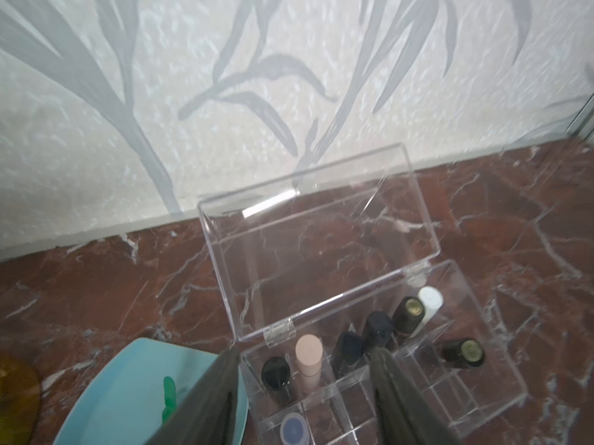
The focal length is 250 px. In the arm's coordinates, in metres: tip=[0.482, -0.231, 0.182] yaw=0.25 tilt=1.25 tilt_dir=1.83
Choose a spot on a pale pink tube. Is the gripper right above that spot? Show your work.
Pale pink tube: at (308, 360)
Spot straight below the gripper: (304, 410)
Offset right in the picture ≈ 0.003 m
Offset up in the picture ≈ 0.024 m
Picture right, in the arm's axes = (cos(yaw), sin(yaw)) = (cos(0.25), sin(0.25)) = (0.969, 0.247)
Picture up, in the arm's axes = (-sin(yaw), cos(yaw)) = (-0.247, 0.969)
Move = offset right · picture right + offset up · picture up = 0.003 · (0.969, 0.247) + 0.024 · (-0.247, 0.969) = (-0.003, 0.024) m
Target = tip + move = (0.482, -0.231) + (-0.003, 0.024) = (0.479, -0.207) m
Length of the move = √((-0.003)² + 0.024²) = 0.024 m
Lined up (within 0.02 m)? 0.024 ≥ 0.02, so no
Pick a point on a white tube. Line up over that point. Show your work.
White tube: at (430, 303)
Spot straight below the gripper: (304, 410)
Offset right in the picture ≈ 0.106 m
Offset up in the picture ≈ 0.071 m
Picture right, in the arm's axes = (cos(yaw), sin(yaw)) = (cos(0.25), sin(0.25)) = (0.969, 0.247)
Picture up, in the arm's axes = (-sin(yaw), cos(yaw)) = (-0.247, 0.969)
Move = offset right · picture right + offset up · picture up = 0.106 · (0.969, 0.247) + 0.071 · (-0.247, 0.969) = (0.085, 0.095) m
Target = tip + move = (0.482, -0.231) + (0.085, 0.095) = (0.567, -0.136) m
Length of the move = √(0.085² + 0.095²) = 0.127 m
Lined up before moving (within 0.02 m)? 0.127 ≥ 0.02, so no
